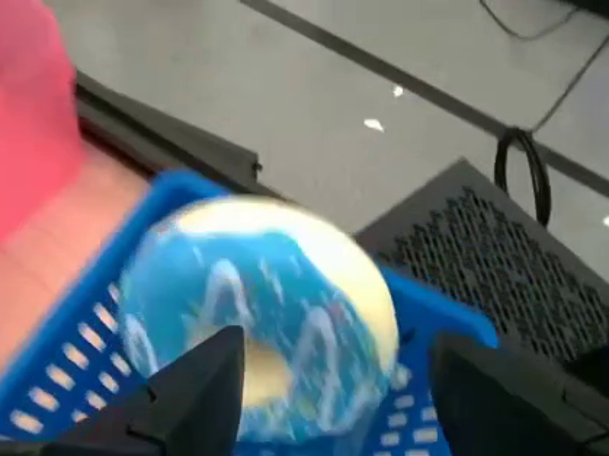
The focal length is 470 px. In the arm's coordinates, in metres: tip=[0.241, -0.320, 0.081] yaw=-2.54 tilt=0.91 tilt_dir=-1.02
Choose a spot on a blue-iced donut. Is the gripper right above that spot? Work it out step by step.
Blue-iced donut: pixel (256, 337)
Where the gripper would land: (326, 364)
Error right in the picture ≈ -0.018 m
Error up in the picture ≈ 0.007 m
Picture right, in the arm's axes = (cos(yaw), sin(yaw)) = (cos(-2.54), sin(-2.54)) = (-0.824, -0.566)
Picture up, in the arm's axes = (-sin(yaw), cos(yaw)) = (0.566, -0.824)
Move = error right × picture right + error up × picture up = -0.018 × (-0.824, -0.566) + 0.007 × (0.566, -0.824) = (0.019, 0.004) m
New position = tip + move = (0.241, -0.320) + (0.019, 0.004) = (0.260, -0.316) m
Length of the move = √(0.019² + 0.004²) = 0.019 m
Lined up (within 0.02 m)? 0.019 < 0.02, so yes
